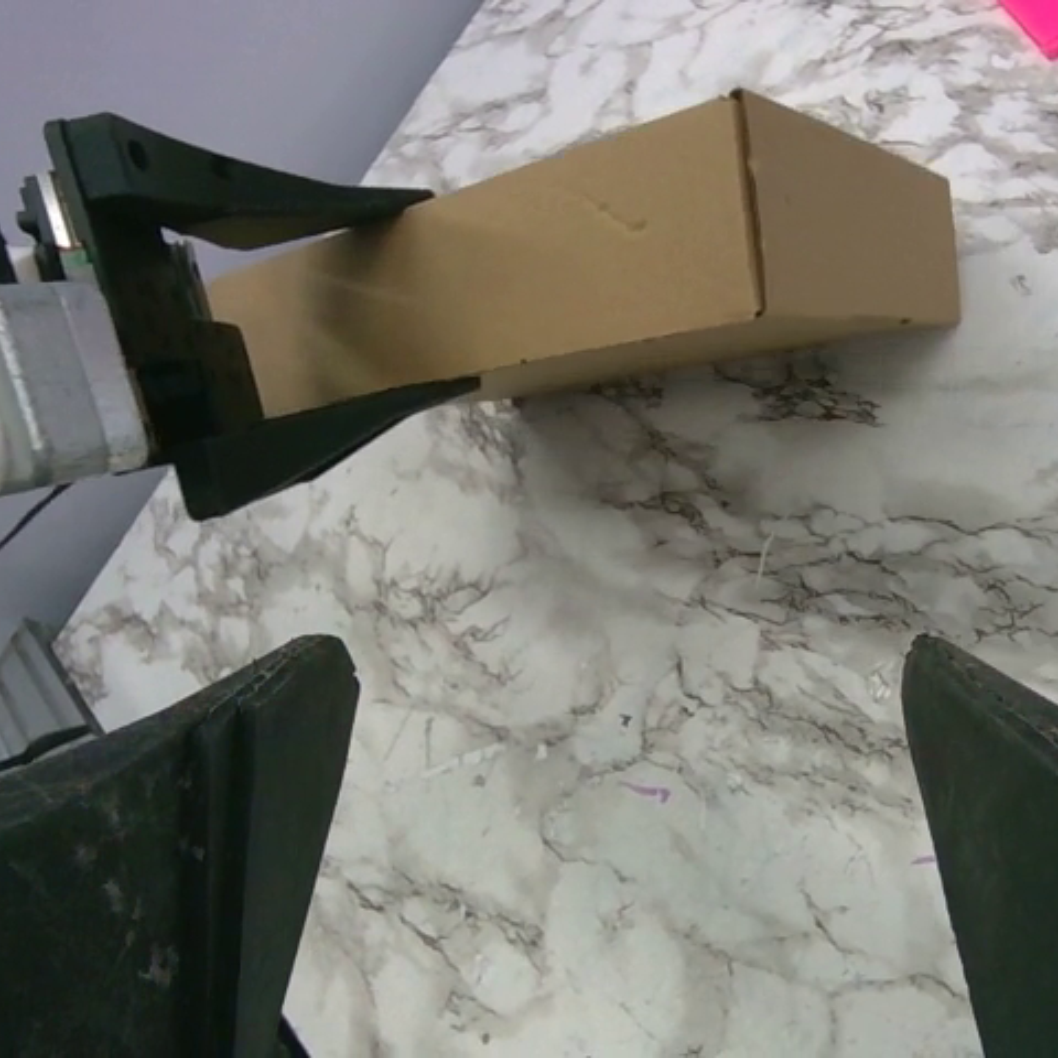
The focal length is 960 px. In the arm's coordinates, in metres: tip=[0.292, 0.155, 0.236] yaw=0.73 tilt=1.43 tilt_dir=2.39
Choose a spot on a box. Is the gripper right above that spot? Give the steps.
Box: pixel (726, 232)
Where the gripper would land: (992, 890)
Offset right in the picture ≈ -0.002 m
Offset up in the picture ≈ 0.144 m
Picture right, in the arm's axes = (cos(yaw), sin(yaw)) = (cos(0.73), sin(0.73)) = (0.745, 0.667)
Picture up, in the arm's axes = (-sin(yaw), cos(yaw)) = (-0.667, 0.745)
Move = offset right × picture right + offset up × picture up = -0.002 × (0.745, 0.667) + 0.144 × (-0.667, 0.745) = (-0.098, 0.106) m
Target = tip + move = (0.292, 0.155) + (-0.098, 0.106) = (0.194, 0.261) m
Length of the move = √((-0.098)² + 0.106²) = 0.144 m
Lined up (within 0.02 m)? 0.144 ≥ 0.02, so no
